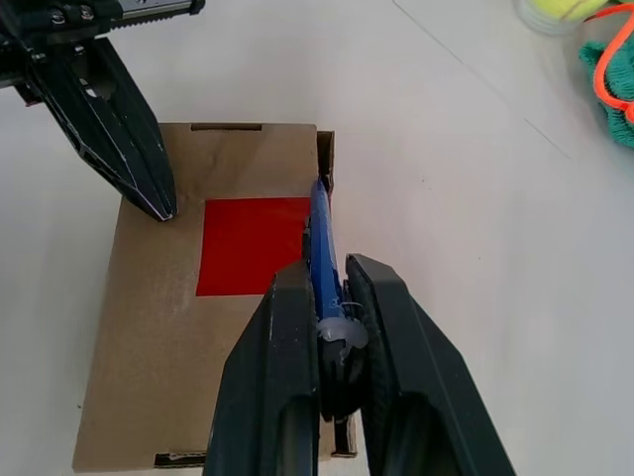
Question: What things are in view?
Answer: Gripper jaws, a blue tool, a cardboard box, a red square, a green cloth, an orange-red looped object, a clear container with something yellow

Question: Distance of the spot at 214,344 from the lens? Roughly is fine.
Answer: 5 in

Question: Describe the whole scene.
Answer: Black gripper jaws hold a slim blue tool over the edge of a brown cardboard box with a red square on it. Another black gripper touches the box at the upper left. The box lies on a white surface, with a green cloth, an orange-red looped object and a clear container holding something yellow at the upper right.

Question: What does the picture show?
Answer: A black gripper holds a slim blue tool at the edge of a cardboard box while a second gripper rests on the box.

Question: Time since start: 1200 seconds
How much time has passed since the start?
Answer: 1200 seconds have passed since the start.

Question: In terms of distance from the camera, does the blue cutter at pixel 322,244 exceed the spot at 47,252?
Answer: No

